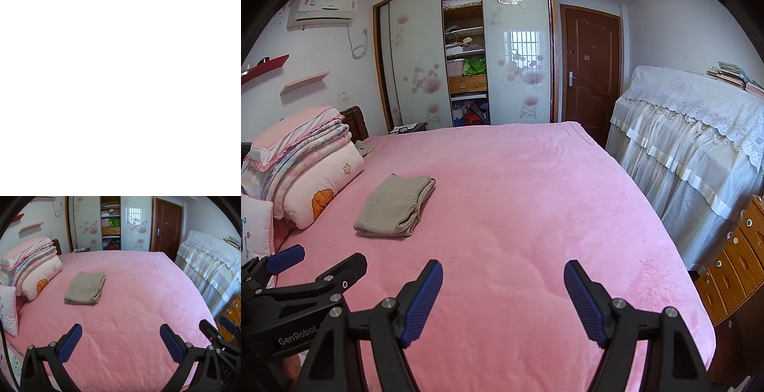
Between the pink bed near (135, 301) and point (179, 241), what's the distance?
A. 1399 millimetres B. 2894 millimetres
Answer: B
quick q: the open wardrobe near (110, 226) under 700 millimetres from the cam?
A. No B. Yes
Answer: A
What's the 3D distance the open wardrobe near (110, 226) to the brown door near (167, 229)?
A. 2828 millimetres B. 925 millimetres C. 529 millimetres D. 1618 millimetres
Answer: D
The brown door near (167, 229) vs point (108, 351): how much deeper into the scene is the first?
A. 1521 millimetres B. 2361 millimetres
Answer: A
